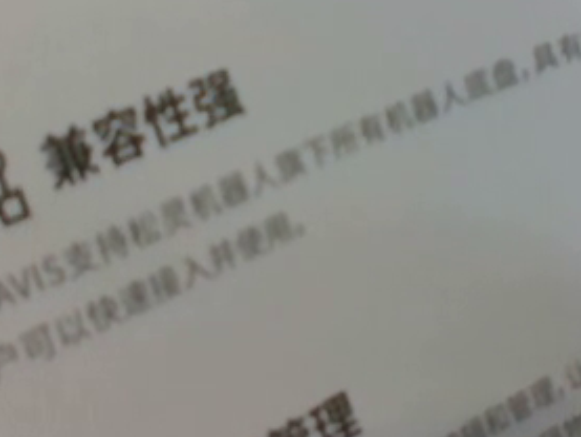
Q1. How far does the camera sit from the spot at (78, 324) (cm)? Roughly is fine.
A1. 10 cm

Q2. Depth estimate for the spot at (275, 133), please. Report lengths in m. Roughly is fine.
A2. 0.11 m

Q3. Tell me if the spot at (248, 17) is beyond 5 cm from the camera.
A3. yes

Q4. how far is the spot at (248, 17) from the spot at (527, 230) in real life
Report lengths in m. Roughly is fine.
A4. 0.03 m

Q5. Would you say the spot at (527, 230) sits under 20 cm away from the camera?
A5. yes

